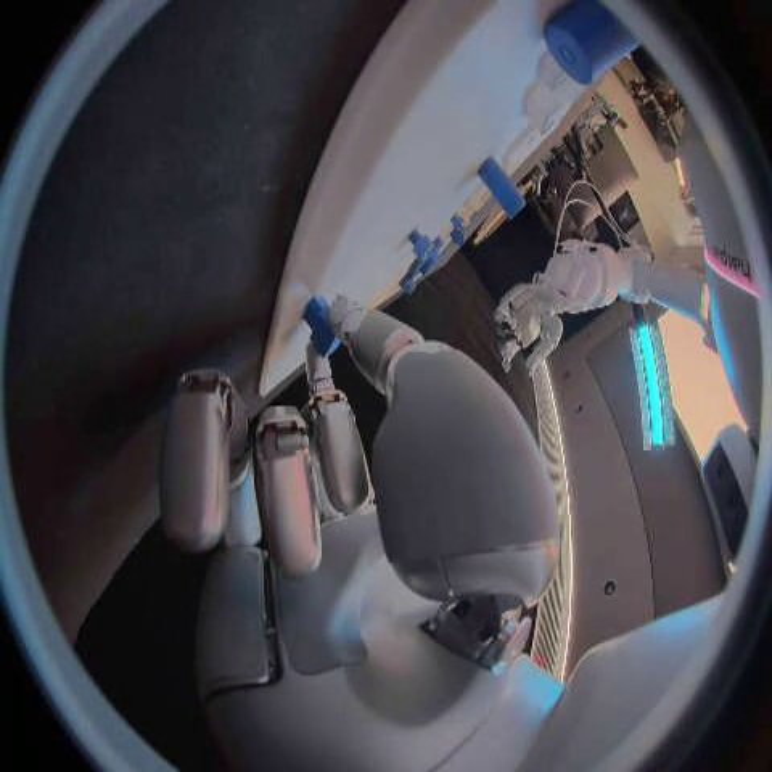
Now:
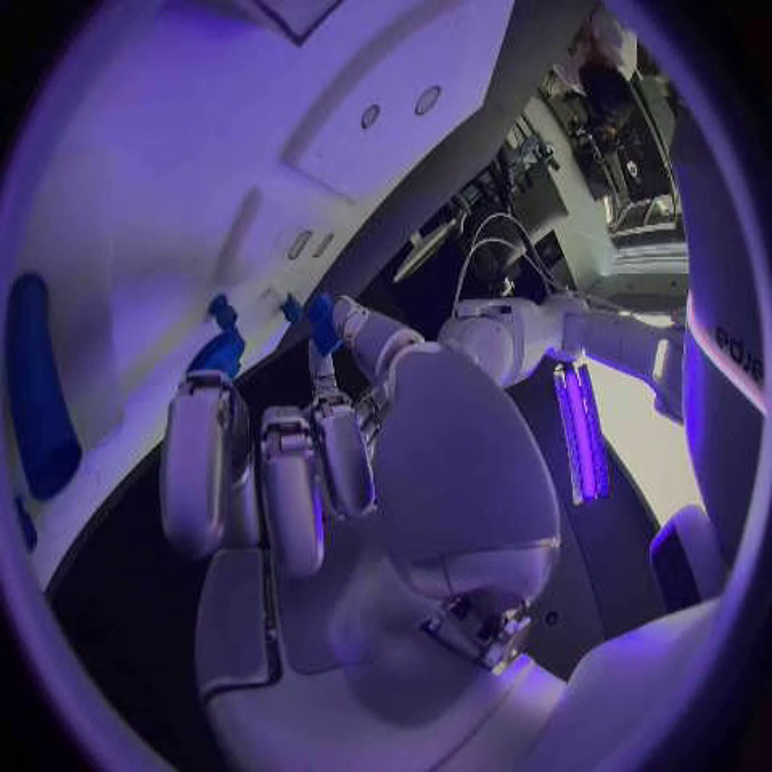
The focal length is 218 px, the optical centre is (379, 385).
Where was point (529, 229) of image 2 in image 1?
[603, 190]
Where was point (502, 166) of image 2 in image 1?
[575, 135]
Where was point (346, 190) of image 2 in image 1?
[507, 168]
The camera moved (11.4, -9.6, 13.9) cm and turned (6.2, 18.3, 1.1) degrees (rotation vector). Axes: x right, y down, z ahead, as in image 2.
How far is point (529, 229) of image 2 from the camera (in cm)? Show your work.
Same point in image 1: (603, 190)
Lens distortion: too large to triangulate
Estimated depth ≈ 96.8 cm
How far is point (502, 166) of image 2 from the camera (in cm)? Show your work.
Same point in image 1: (575, 135)
Lens distortion: too large to triangulate
Estimated depth ≈ 46.3 cm
